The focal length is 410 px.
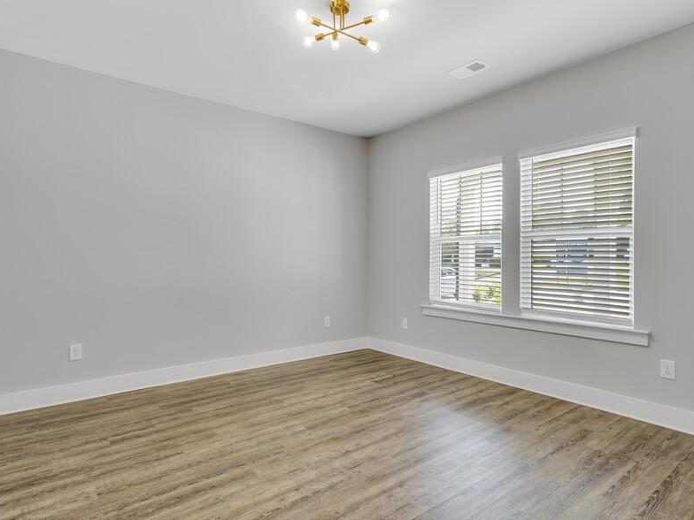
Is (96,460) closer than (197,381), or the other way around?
(96,460)

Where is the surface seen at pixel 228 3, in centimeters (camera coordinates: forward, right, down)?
(248, -71, -154)

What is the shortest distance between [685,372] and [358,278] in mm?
3334

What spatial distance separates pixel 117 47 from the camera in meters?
3.02

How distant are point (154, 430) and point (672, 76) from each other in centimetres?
421

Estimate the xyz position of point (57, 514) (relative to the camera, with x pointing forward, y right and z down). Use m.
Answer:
(1.86, -1.29, 1.14)

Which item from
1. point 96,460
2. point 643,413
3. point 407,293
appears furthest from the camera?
point 407,293

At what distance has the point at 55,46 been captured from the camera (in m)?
3.02

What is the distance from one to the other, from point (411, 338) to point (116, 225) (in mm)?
3190

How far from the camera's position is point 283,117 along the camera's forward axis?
452 centimetres

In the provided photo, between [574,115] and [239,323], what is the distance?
3560 millimetres

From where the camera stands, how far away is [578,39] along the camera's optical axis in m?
2.85

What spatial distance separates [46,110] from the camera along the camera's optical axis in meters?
3.25

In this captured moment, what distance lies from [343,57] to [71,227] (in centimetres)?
255

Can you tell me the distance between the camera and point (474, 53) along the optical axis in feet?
10.0

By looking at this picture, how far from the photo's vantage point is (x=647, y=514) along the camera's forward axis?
1838mm

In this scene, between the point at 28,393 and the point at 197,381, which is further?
the point at 197,381

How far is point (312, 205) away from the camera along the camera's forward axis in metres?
4.82

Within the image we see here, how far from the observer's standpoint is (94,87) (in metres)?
3.44

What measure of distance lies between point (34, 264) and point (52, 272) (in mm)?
132

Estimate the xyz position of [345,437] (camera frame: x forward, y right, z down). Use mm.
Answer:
(2649, -8, 1139)

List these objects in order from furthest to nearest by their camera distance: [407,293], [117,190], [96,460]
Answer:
1. [407,293]
2. [117,190]
3. [96,460]

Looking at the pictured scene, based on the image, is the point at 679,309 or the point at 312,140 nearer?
the point at 679,309
